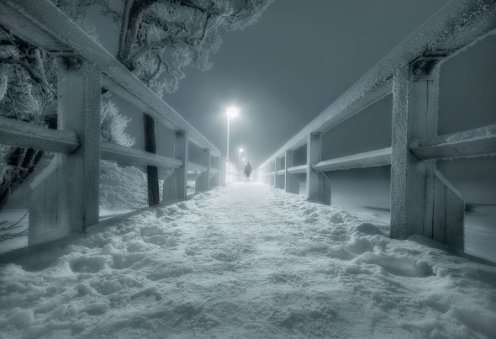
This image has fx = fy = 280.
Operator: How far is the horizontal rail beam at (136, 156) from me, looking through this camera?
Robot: About 275.3 cm from the camera.
